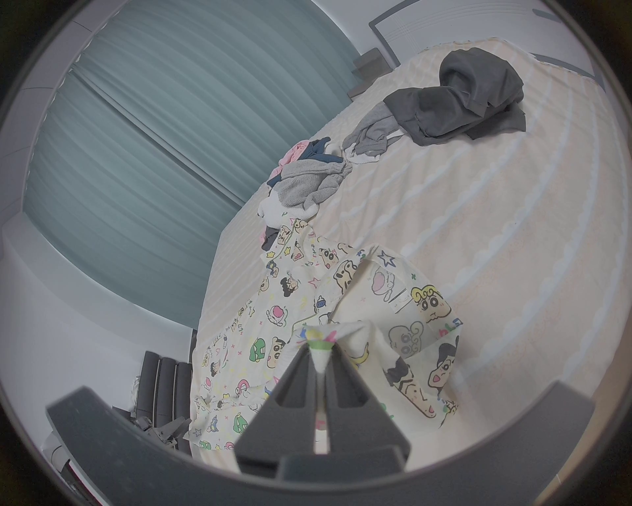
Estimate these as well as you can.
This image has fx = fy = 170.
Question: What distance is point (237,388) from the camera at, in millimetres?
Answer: Approx. 269mm.

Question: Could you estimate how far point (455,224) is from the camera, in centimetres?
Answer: Approx. 18.4cm.

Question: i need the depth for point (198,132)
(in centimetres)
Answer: Approx. 91.5cm.

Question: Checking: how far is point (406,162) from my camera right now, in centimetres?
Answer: Approx. 30.5cm.

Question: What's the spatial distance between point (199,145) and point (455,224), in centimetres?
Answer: Approx. 149.1cm.

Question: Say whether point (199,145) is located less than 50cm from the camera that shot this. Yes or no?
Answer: No.

